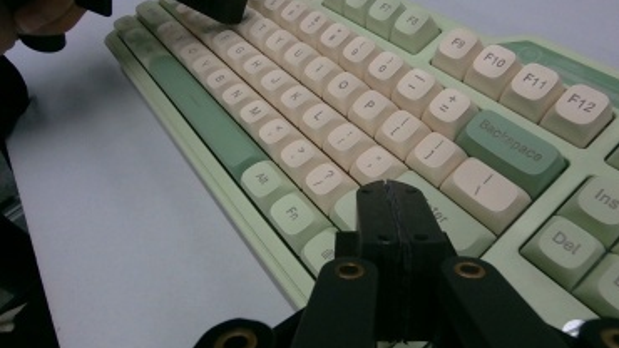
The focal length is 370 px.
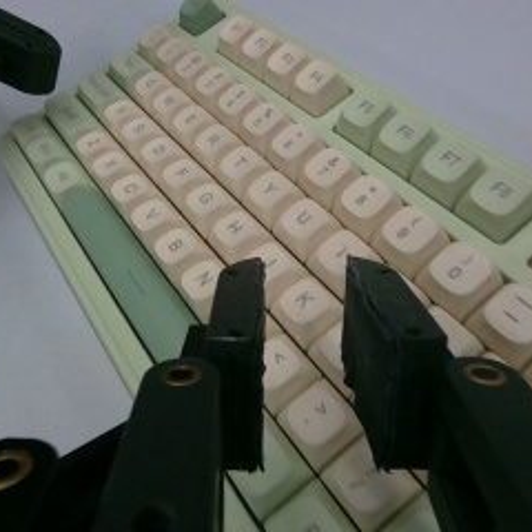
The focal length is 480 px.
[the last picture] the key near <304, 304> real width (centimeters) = 1.6
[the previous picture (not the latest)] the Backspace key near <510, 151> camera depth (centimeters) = 13.0
